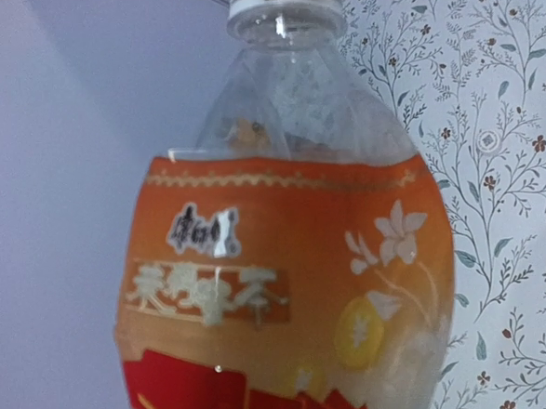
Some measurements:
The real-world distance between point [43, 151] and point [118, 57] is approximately 26.0 centimetres.
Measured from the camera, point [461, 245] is 30.9 centimetres away.
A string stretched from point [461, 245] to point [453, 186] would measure 7.1 centimetres.
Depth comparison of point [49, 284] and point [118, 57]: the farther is point [118, 57].
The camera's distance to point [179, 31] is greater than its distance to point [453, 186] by 34.3 centimetres.
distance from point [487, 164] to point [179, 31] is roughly 71.2 centimetres
